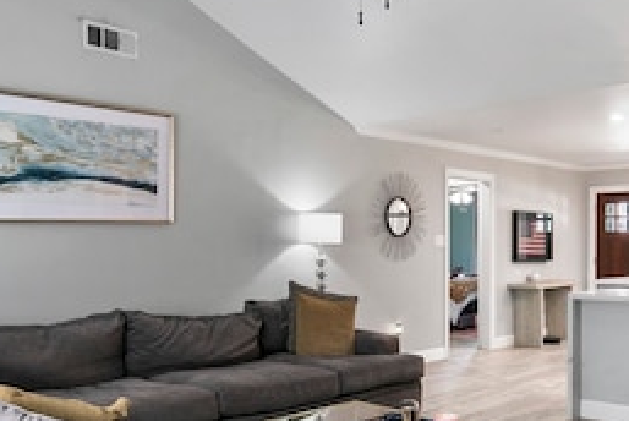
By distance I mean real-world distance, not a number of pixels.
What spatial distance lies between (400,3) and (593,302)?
2.37 metres

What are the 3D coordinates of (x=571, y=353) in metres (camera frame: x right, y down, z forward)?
(1.76, 0.98, 4.93)

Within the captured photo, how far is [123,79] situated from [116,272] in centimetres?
126

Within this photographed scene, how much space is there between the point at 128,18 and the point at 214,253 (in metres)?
1.68

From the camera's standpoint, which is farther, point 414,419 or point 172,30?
point 172,30

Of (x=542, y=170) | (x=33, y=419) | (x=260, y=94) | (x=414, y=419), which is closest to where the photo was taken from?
(x=33, y=419)

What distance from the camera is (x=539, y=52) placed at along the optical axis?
4.72 meters

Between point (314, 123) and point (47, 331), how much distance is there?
9.27 ft

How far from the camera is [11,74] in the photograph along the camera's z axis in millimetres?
4520

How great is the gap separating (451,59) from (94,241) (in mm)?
2650

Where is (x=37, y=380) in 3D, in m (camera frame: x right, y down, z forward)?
(-1.46, 0.92, 4.05)

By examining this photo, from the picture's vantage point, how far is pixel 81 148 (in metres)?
4.78

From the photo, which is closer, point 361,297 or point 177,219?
point 177,219

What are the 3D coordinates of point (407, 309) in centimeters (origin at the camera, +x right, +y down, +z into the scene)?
(91, 96, 707)

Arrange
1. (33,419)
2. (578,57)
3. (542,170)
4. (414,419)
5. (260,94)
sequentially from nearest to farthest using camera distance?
(33,419), (414,419), (578,57), (260,94), (542,170)

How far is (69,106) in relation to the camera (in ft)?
15.5

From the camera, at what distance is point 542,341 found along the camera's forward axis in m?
8.20

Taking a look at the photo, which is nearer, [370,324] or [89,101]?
[89,101]

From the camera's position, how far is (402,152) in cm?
702

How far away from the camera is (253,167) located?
18.8ft

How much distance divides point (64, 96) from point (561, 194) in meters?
6.49

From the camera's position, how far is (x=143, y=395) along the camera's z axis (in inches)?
150

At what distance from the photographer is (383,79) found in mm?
5645
